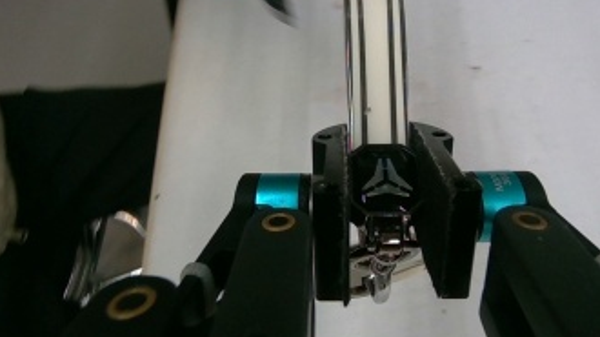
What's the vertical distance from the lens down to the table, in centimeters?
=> 27.7
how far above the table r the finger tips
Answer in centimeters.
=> 17.3
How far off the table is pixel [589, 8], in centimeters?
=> 0.0
